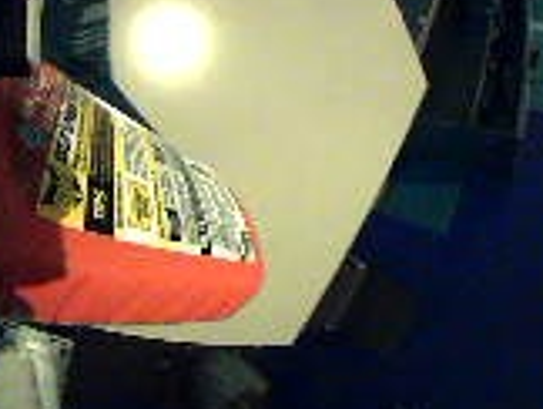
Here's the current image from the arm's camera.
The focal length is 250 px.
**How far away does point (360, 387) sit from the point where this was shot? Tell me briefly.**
The z-distance from the camera to point (360, 387) is 133.6 cm.

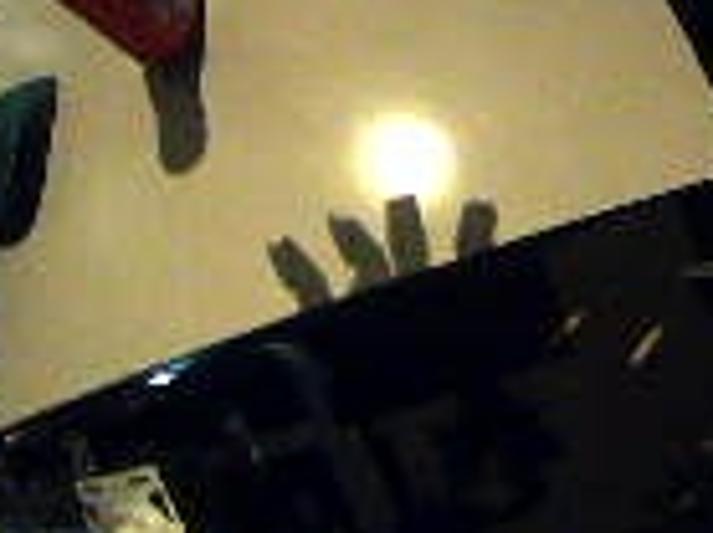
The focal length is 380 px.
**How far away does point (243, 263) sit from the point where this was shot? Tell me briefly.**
The z-distance from the camera to point (243, 263) is 23.4 cm.

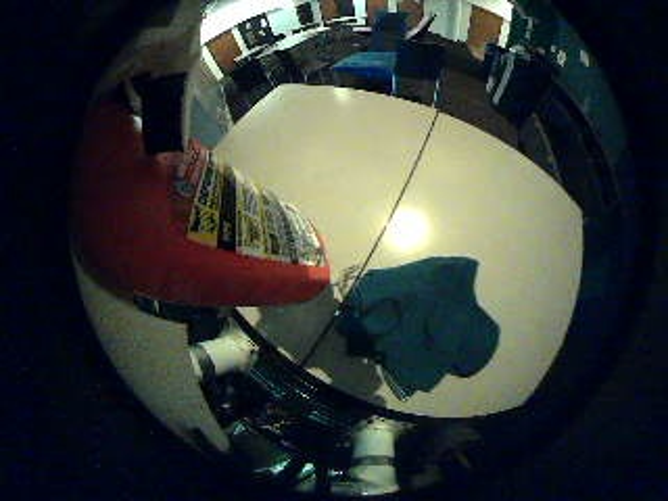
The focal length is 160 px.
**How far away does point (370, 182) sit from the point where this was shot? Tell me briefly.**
The z-distance from the camera to point (370, 182) is 37.7 cm.

